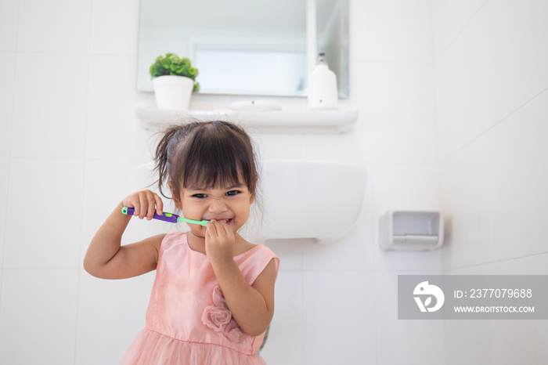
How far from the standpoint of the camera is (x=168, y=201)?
4.33ft

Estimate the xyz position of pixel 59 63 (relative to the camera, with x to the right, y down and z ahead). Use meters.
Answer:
(-0.73, -0.41, 1.79)

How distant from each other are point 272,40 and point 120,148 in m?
0.65

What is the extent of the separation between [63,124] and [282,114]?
0.74 meters

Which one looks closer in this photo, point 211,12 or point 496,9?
point 496,9

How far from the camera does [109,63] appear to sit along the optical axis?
1.80 meters

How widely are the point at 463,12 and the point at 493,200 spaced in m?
0.61

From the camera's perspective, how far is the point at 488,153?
1.38 metres

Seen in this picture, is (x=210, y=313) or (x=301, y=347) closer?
(x=210, y=313)

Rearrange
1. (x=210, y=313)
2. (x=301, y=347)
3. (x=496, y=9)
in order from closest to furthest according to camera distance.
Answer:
1. (x=210, y=313)
2. (x=496, y=9)
3. (x=301, y=347)

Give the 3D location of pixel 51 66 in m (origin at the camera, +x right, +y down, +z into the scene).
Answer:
(-0.76, -0.39, 1.78)

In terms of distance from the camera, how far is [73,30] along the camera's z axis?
1.81m

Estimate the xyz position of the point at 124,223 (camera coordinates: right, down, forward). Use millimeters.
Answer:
(-292, 80, 1018)

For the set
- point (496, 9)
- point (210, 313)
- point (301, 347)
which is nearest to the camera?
point (210, 313)

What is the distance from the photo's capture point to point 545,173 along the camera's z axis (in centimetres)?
109

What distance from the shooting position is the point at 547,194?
108cm

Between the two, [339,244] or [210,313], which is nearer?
[210,313]

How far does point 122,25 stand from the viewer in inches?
71.6

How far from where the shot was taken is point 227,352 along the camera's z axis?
97 centimetres

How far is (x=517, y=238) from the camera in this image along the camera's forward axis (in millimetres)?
1221

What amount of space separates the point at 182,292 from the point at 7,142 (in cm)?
105

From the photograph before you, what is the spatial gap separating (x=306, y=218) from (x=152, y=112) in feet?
2.04

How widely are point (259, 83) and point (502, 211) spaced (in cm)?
91
